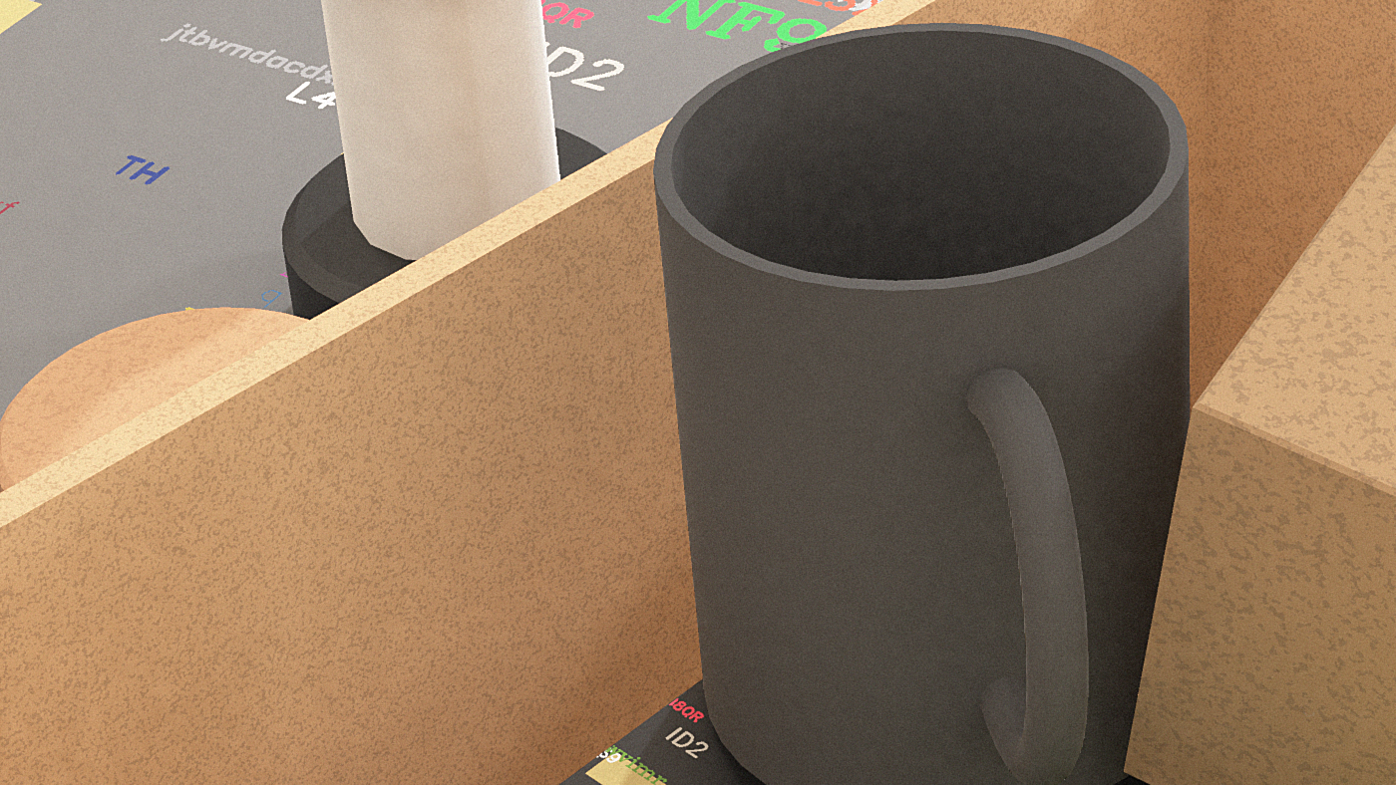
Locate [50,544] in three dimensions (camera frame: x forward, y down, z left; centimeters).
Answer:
(64.0, 2.6, 11.3)

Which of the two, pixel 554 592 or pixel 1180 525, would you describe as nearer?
pixel 1180 525

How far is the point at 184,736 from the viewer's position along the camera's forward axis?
684 millimetres

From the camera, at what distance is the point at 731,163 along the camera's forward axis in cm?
65.7

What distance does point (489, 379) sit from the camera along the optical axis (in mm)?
703

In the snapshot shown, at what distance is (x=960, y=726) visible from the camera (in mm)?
636

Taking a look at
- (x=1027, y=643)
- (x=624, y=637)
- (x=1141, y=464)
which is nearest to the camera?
(x=1027, y=643)

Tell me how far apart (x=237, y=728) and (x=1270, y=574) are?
20.9 cm

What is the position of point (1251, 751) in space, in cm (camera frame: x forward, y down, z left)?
(62.1, 6.1, -9.4)

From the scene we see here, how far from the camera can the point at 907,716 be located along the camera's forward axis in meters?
0.636

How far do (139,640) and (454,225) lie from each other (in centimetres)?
27.5

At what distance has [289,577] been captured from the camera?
68.6cm

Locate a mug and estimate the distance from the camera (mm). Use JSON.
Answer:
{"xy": [927, 399], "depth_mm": 599}

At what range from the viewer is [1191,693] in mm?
620

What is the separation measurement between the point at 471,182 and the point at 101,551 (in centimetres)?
28.3

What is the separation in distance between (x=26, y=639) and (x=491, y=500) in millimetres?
108

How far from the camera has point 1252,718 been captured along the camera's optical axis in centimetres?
61.5

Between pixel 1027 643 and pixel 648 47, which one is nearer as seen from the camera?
pixel 1027 643
